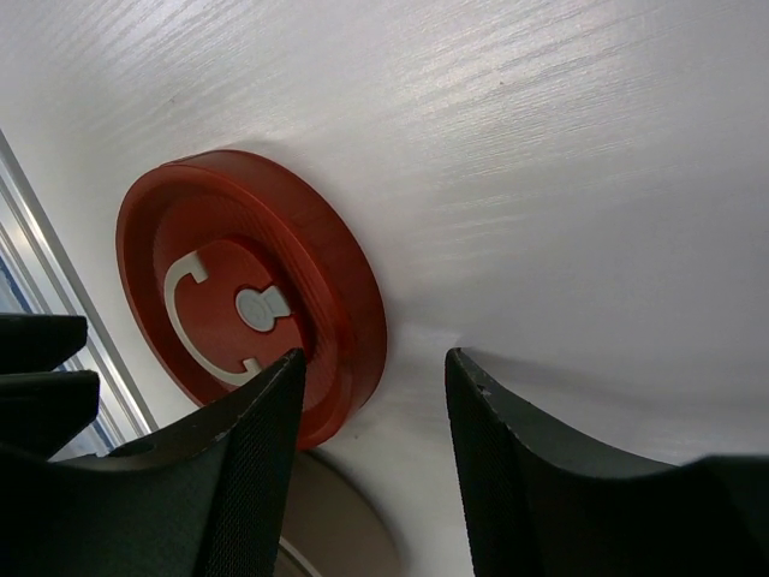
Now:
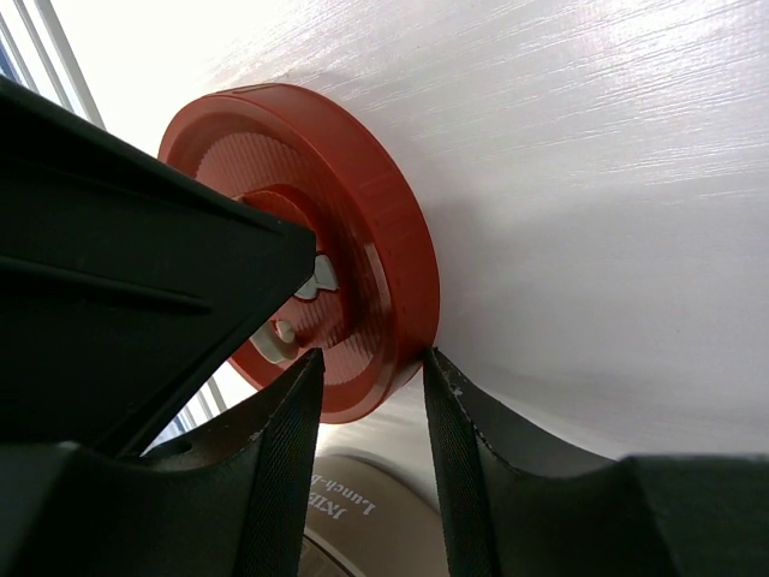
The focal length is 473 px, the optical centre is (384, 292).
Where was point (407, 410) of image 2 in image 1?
hidden
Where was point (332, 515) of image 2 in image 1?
hidden
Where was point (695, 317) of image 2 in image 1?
[485, 268]
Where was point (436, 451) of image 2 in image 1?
on the gripper
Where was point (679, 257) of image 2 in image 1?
[466, 223]
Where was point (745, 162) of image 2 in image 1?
[490, 149]
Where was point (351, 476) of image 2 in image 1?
hidden
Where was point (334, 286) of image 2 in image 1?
moved
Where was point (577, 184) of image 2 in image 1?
[392, 174]
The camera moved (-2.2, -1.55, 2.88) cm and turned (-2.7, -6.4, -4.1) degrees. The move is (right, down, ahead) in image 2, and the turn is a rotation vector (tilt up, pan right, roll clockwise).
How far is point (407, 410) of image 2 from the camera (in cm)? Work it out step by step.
In image 1: hidden, so can't triangulate
Estimated depth ≈ 16.8 cm
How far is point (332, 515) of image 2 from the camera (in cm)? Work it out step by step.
In image 1: hidden, so can't triangulate
Estimated depth ≈ 16.9 cm
